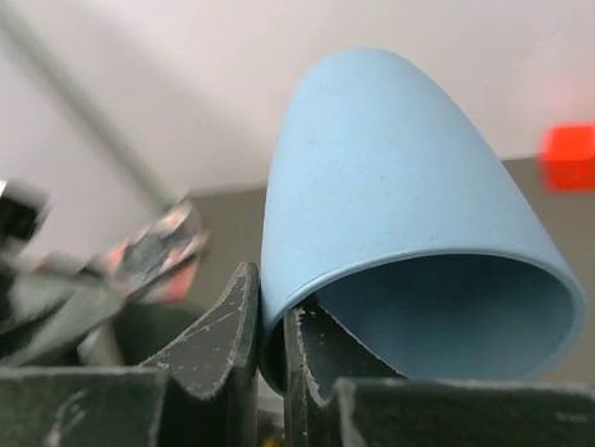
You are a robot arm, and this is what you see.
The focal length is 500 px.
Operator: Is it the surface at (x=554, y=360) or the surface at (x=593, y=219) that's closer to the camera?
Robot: the surface at (x=554, y=360)
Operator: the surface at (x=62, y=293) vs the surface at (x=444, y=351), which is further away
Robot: the surface at (x=62, y=293)
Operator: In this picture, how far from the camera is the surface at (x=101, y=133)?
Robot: 94.7 cm
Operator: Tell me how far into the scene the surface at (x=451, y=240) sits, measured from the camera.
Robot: 10.1 cm
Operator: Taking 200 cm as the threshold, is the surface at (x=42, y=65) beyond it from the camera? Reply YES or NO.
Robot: NO
